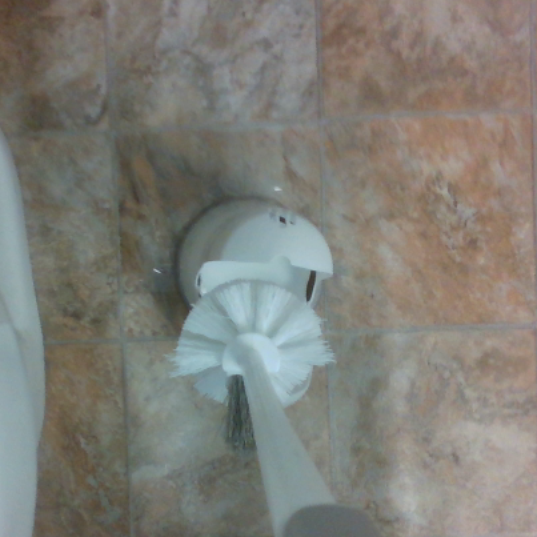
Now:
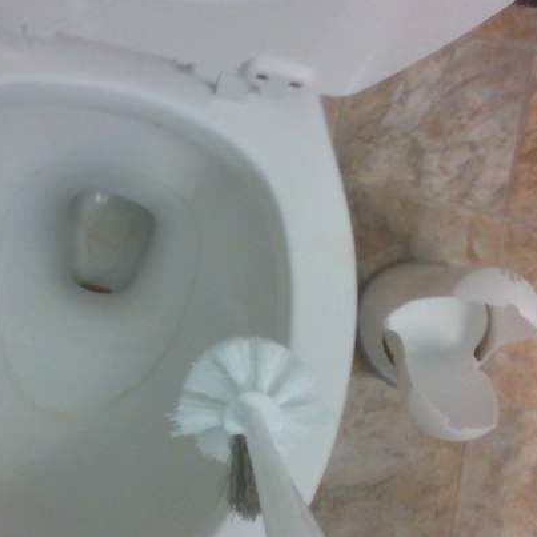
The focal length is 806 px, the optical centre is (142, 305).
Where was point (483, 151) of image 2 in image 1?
[279, 47]
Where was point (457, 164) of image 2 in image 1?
[253, 72]
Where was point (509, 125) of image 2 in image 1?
[304, 10]
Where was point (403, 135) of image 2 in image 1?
[183, 54]
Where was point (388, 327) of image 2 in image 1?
[197, 287]
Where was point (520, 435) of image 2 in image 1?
[386, 362]
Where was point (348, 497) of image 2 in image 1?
[211, 473]
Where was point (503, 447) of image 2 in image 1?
[369, 380]
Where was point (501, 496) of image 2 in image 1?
[378, 433]
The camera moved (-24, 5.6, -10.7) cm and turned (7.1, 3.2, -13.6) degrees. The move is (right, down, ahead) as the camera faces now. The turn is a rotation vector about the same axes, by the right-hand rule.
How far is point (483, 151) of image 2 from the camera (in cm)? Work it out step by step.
In image 1: (279, 47)
Lens distortion: small
Corrected for the turn = (279, 47) rotated by (-7.1, -3.2, 13.6) degrees = (273, 187)
Disparity in x = 273 - 483 = -210 px
Pixels from centre = 273 - 142 = 131 px
Depth = (focal length * move right - pixels from centre * move ahead) / disparity = (806 * (-24) - 131 * (-10.7)) / (-210) = (-19344 - (-1401.7)) / (-210) = -17942.3 / (-210) = 85.4 cm
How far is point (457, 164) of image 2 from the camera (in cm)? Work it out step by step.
In image 1: (253, 72)
Lens distortion: small
Corrected for the turn = (253, 72) rotated by (-7.1, -3.2, 13.6) degrees = (244, 203)
Disparity in x = 244 - 457 = -213 px
Pixels from centre = 244 - 142 = 102 px
Depth = (focal length * move right - pixels from centre * move ahead) / disparity = (806 * (-24) - 102 * (-10.7)) / (-213) = (-19344 - (-1091.4)) / (-213) = -18252.6 / (-213) = 85.7 cm
